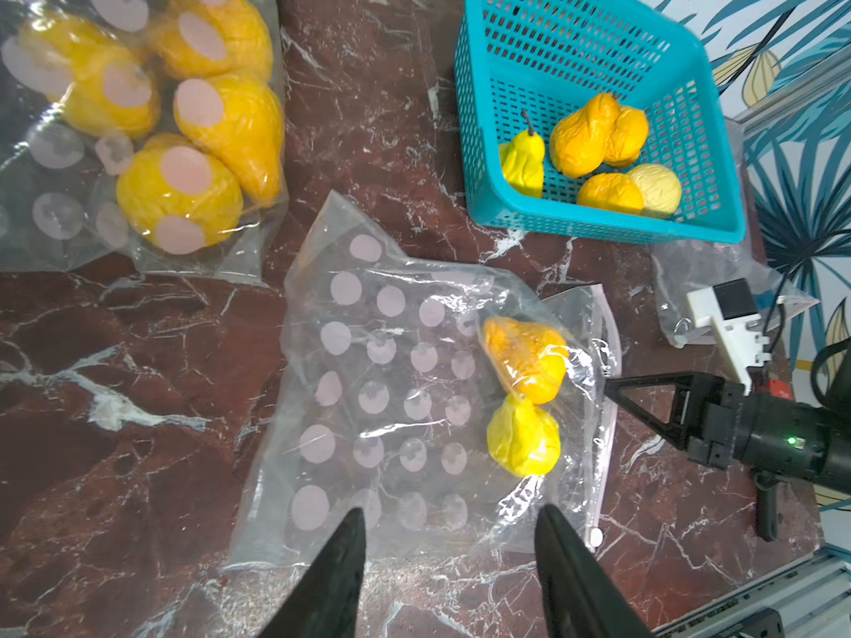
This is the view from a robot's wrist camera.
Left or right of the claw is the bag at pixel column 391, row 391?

left

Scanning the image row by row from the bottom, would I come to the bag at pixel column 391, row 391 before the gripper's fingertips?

no

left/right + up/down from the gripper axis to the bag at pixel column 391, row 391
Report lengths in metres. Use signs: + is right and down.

(-0.05, 0.11)

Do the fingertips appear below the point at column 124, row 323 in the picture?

yes

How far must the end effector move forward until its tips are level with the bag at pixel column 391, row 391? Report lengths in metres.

0.19

